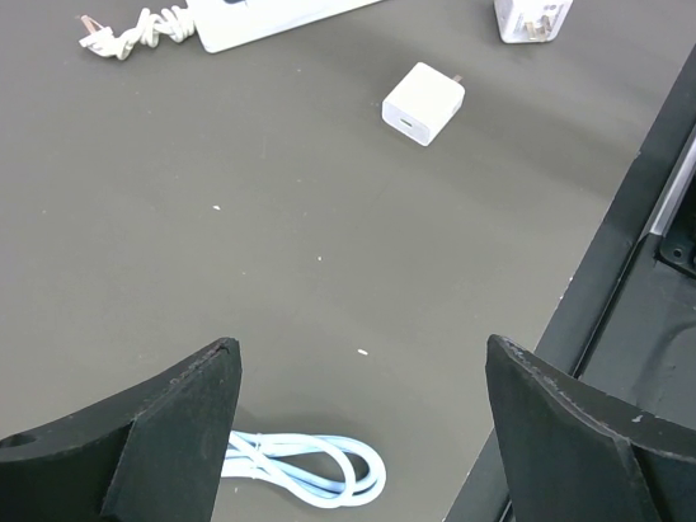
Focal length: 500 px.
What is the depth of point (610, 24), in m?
0.515
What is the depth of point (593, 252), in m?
0.436
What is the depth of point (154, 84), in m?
0.490
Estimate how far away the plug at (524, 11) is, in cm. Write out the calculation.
Actual size ~ 6.9 cm
Edges: (495, 11), (568, 11)
Apparent size = 568 - 495 = 73 px
Depth = focal length * actual size / apparent size = 500 * 6.9 / 73 = 47.3 cm
